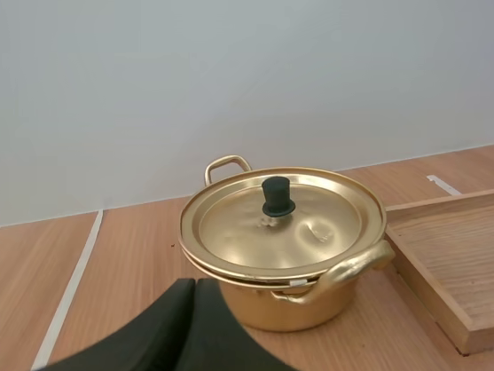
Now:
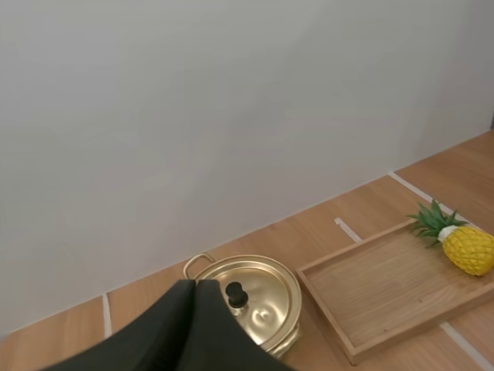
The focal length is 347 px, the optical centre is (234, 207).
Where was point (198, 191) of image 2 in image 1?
[249, 90]
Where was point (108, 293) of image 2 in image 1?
[106, 210]
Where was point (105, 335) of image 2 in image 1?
[83, 253]
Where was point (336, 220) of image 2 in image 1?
[429, 177]
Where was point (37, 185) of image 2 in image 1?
[43, 16]
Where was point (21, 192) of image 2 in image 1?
[21, 20]
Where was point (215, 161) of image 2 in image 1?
[281, 48]
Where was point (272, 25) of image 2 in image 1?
out of view
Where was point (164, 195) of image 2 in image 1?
[204, 83]
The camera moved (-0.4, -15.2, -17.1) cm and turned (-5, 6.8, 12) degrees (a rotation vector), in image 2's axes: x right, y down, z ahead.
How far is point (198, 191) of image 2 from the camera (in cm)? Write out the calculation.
Same point in image 1: (249, 90)
Lens distortion: small
Without the rotation = (249, 90) rotated by (5, -6.8, -12) degrees = (179, 58)
Shift in y = 58 - 191 = -133 px
Pixels from centre = 58 - 207 = -149 px
Depth = (focal length * move down - pixels from centre * move ahead) / shift = (347 * (-15.2) - (-149) * (-17.1)) / (-133) = (-5274.4 - 2547.9) / (-133) = -7822.3 / (-133) = 58.8 cm
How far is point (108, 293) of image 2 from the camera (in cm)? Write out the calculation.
Same point in image 1: (106, 210)
Lens distortion: small
Without the rotation = (106, 210) rotated by (5, -6.8, -12) degrees = (58, 212)
Shift in y = 212 - 293 = -81 px
Pixels from centre = 212 - 207 = 5 px
Depth = (focal length * move down - pixels from centre * move ahead) / shift = (347 * (-15.2) - 5 * (-17.1)) / (-81) = (-5274.4 - (-85.5)) / (-81) = -5188.9 / (-81) = 64.1 cm
